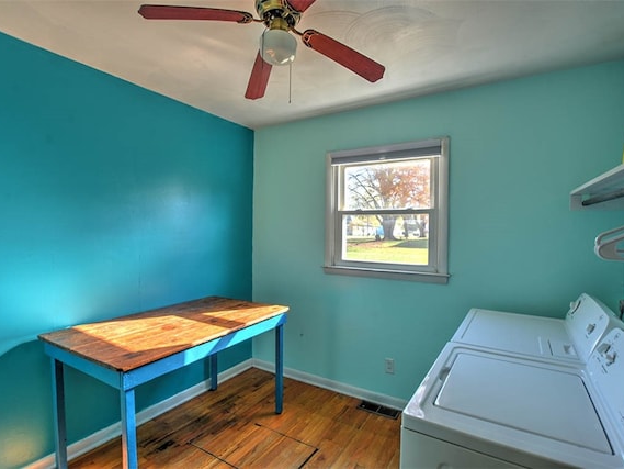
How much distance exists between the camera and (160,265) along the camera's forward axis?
2.50 metres

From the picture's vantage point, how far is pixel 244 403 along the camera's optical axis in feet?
8.54

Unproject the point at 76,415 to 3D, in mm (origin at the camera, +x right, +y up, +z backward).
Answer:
(-1441, -1108, -2023)

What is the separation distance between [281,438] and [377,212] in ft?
5.88

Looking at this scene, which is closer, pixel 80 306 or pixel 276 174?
pixel 80 306

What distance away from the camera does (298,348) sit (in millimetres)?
3002

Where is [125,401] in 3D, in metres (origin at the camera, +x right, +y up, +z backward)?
(-0.84, -0.76, -1.49)

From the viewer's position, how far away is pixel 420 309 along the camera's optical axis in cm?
240

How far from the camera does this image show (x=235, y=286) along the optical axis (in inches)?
123

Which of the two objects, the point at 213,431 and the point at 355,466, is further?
the point at 213,431

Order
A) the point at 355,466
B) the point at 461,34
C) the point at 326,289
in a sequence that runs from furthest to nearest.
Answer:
the point at 326,289 > the point at 355,466 > the point at 461,34

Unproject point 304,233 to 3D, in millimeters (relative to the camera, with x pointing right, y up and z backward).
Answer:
(-67, 10, -2979)

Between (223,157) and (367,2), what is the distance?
193 cm

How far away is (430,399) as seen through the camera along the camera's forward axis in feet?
3.49

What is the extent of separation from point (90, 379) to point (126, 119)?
1723mm

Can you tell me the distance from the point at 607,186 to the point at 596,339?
80cm

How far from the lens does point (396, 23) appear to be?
60.4 inches

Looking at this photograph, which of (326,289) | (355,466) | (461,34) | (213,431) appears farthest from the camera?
(326,289)

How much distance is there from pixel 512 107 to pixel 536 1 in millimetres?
805

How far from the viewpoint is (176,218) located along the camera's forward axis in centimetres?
260

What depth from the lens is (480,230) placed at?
2183mm

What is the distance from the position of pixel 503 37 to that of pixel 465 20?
294mm

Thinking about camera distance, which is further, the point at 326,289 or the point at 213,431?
the point at 326,289
